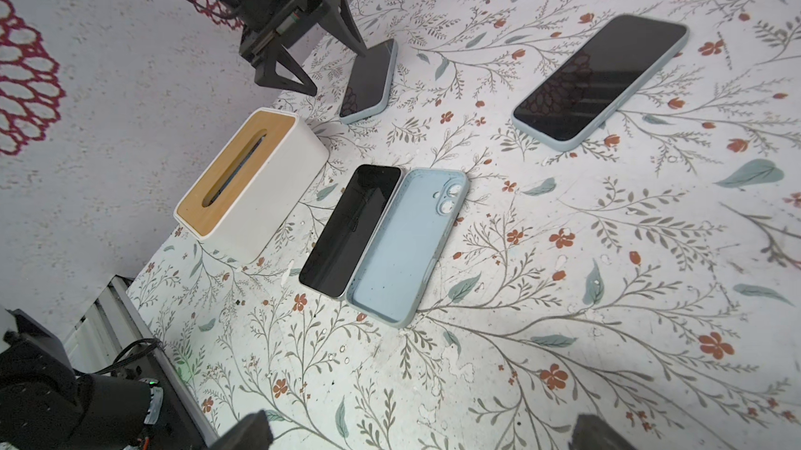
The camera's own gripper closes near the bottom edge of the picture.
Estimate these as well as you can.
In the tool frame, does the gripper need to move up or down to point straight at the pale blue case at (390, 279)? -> Down.
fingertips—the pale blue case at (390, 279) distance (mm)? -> Approximately 202mm.
